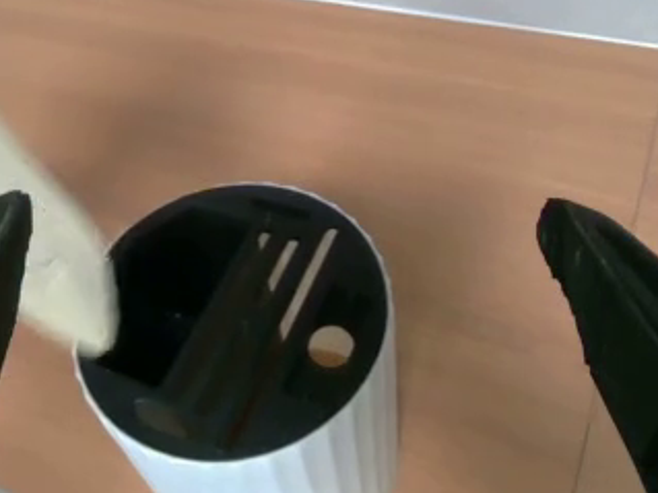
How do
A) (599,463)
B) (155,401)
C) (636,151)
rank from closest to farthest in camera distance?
1. (155,401)
2. (599,463)
3. (636,151)

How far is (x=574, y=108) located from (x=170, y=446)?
535mm

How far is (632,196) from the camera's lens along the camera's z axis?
59.9 cm

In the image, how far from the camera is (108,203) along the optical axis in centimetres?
64.2

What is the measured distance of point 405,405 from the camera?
49.5 cm

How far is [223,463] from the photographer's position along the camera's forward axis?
270mm

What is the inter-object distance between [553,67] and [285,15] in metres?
0.31

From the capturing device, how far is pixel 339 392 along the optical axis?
28.5 cm

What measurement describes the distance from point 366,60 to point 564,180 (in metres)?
0.25

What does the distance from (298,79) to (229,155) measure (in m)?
0.13

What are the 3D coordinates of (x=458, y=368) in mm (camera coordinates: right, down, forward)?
(92, 88, 512)

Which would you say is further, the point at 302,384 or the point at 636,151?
the point at 636,151

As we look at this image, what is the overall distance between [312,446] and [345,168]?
39.6 cm

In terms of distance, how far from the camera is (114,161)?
681 mm

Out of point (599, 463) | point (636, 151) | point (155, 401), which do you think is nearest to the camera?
point (155, 401)

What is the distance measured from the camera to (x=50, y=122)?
731 mm

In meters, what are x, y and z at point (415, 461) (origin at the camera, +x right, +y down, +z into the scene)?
(0.056, 0.145, 0.471)

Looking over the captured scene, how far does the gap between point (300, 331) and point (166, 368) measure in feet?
0.20

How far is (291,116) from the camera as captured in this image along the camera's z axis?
0.70 m

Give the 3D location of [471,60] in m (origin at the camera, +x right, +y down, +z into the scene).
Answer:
(0.144, -0.194, 0.723)

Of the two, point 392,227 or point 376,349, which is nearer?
point 376,349

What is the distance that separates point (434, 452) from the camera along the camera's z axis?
0.47 meters

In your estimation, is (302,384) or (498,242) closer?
(302,384)
